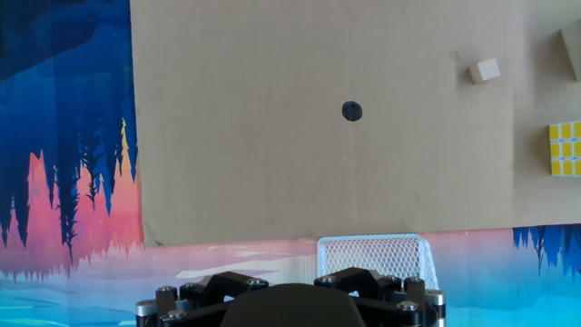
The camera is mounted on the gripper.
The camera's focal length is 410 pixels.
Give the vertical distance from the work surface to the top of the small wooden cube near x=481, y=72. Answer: It reaches 2.2 centimeters.
